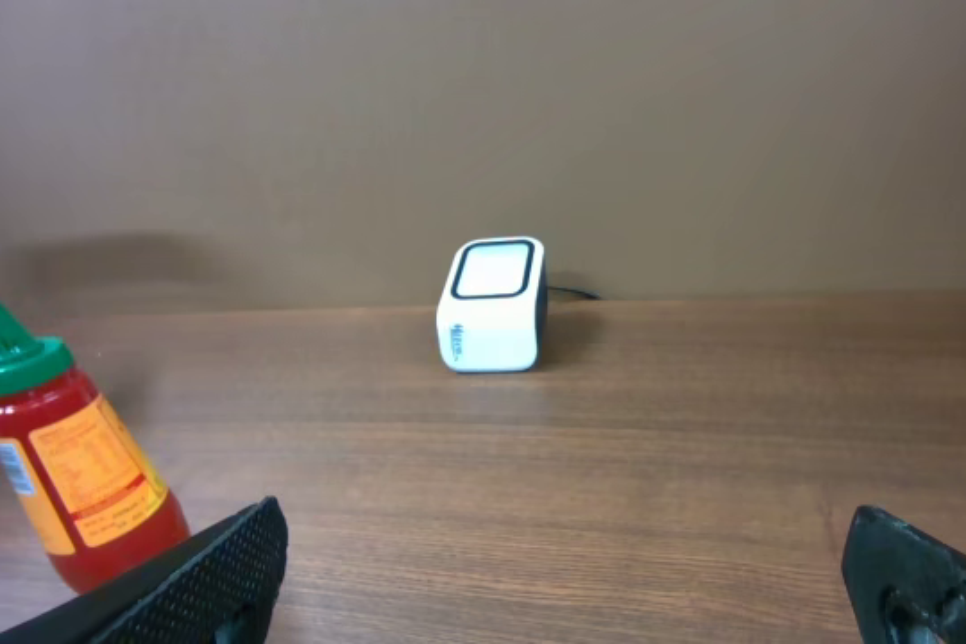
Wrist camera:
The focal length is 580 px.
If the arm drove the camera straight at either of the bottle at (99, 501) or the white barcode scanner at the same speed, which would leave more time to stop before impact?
the white barcode scanner
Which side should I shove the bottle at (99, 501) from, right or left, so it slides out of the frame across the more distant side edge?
left
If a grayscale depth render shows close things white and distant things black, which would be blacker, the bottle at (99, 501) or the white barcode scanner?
the white barcode scanner
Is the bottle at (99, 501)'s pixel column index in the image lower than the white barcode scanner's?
yes
